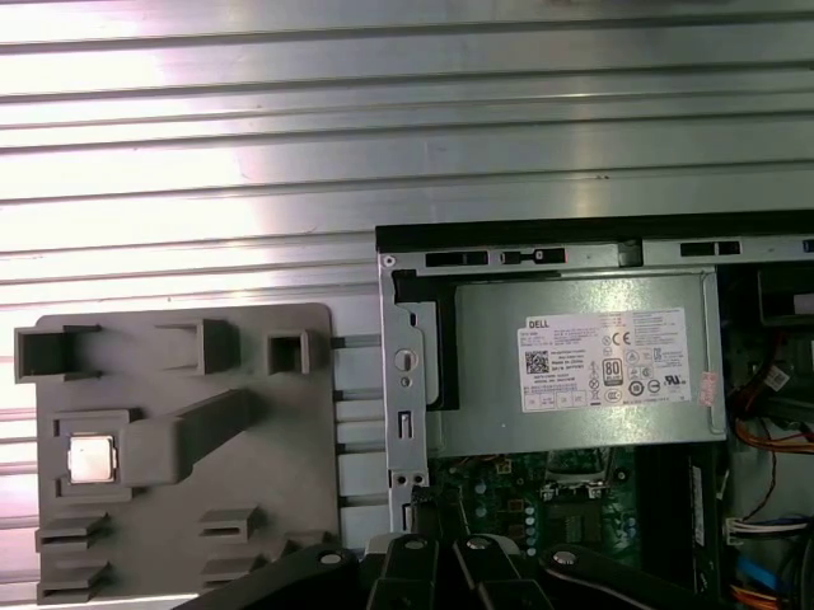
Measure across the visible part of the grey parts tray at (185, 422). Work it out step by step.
True size: about 21.7 cm
Edges: (39, 460), (334, 444)
Size in pixels = sqrt((334 - 39)^2 + (460 - 444)^2) = 295 px
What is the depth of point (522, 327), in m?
0.225
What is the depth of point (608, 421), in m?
0.225
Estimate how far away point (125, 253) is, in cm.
38.1
